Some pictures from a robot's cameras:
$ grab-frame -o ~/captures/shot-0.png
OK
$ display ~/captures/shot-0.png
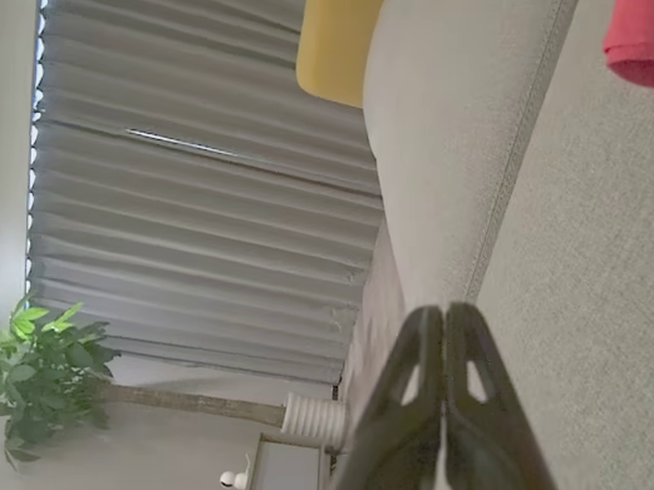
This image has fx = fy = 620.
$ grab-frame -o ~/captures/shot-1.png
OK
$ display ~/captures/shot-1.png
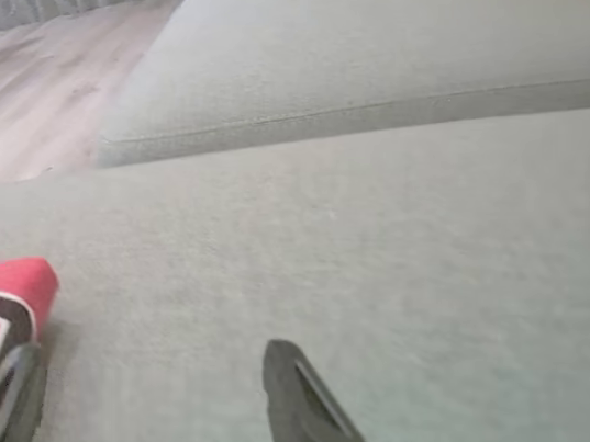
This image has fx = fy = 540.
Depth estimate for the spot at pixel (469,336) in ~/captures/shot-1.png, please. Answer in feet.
Looks like 0.6 ft.
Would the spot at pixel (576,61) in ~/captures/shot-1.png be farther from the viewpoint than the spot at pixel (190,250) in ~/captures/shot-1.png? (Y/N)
Y.
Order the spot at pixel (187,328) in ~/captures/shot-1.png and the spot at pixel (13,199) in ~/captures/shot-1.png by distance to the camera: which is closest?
I'd say the spot at pixel (187,328) in ~/captures/shot-1.png.
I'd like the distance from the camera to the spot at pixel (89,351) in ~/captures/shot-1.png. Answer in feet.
Approximately 0.6 ft.
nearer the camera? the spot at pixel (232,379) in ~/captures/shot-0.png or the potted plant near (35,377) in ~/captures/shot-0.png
The potted plant near (35,377) in ~/captures/shot-0.png is closer to the camera.
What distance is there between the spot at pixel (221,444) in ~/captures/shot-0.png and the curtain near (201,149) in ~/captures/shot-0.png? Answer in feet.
The distance is about 5.5 ft.
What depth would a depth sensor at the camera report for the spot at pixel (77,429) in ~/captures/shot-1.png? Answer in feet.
That's 0.5 ft.
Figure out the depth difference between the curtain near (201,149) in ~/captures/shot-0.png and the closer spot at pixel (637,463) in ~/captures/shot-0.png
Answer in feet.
Estimated 11.8 ft.
